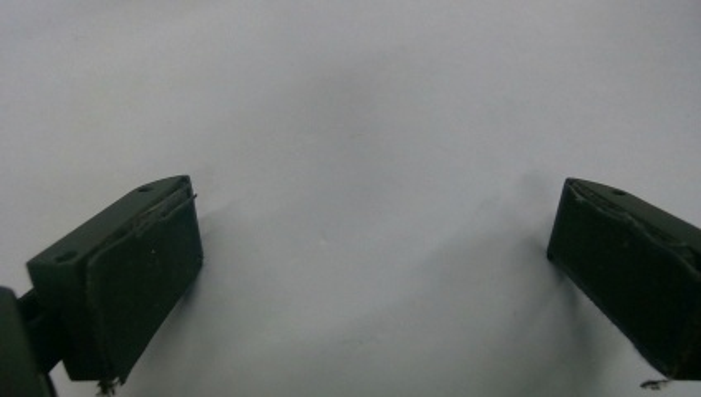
Query: The point at [267, 25] nearer to the lens than the point at [209, 187]? (yes/no)
Result: no
Query: Find which of the point at [366, 78] and the point at [491, 258] lies farther from the camera. Answer in a sentence.
Result: The more distant is the point at [366, 78].
Query: How far away does the point at [162, 171] sit from the point where this was shot (centimetres)? Answer in a sentence.
Result: It's roughly 9.5cm from the lens.
Query: what depth is the point at [395, 105] at
Give it in centimetres. Answer in a sentence.
Result: It's about 11.9cm away.
Query: How far away from the viewer does the point at [138, 65] sit (centimetres)? Answer in a sentence.
Result: The point at [138, 65] sits about 12.3cm away.
Query: Quick check: how far is the point at [162, 171] from the point at [267, 25] (centimetres)? Tell me briefly.
Result: Just about 7.0cm.
Query: Say how far the point at [491, 258] is from the point at [395, 105]. Give it in centimetres. Tell me briefly.
Result: Close to 5.7cm.
